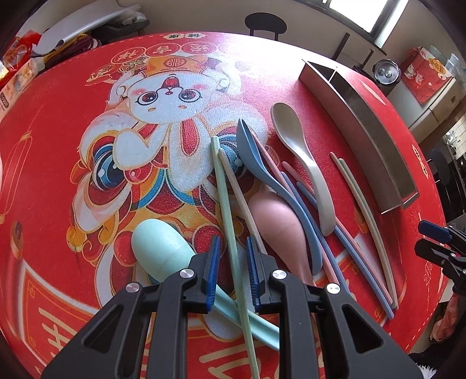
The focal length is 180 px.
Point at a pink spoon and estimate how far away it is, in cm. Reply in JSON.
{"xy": [277, 215], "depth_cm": 12.7}
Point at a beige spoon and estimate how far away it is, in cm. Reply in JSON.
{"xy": [300, 152], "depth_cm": 16.3}
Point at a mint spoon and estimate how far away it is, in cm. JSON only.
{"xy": [157, 242], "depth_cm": 10.6}
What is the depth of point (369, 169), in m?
0.180
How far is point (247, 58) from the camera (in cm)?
26.1
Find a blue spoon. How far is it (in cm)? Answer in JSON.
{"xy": [251, 156], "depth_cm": 13.7}
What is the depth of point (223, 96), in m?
0.198
